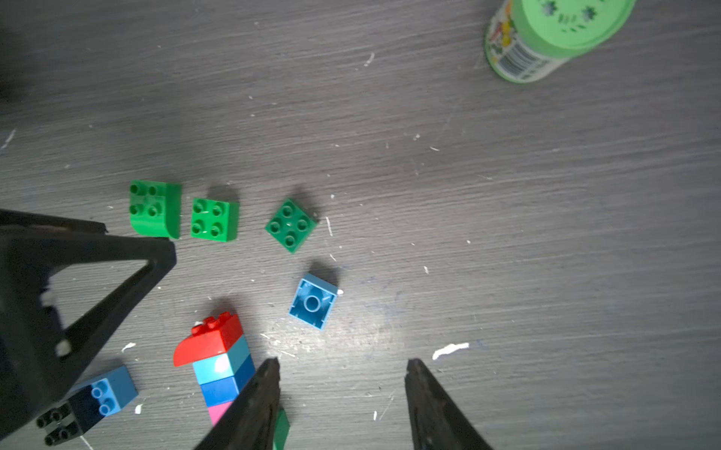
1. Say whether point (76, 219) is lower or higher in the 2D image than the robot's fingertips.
Higher.
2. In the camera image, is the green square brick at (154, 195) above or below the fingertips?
Above.
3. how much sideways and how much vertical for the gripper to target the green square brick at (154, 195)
Left by 16cm / up by 2cm.
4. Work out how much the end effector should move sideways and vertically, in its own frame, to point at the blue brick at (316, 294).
Left by 3cm / down by 5cm.
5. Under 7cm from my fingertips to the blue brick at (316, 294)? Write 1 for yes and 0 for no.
0
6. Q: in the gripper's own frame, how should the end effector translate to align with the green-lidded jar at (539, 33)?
Right by 12cm / up by 12cm.
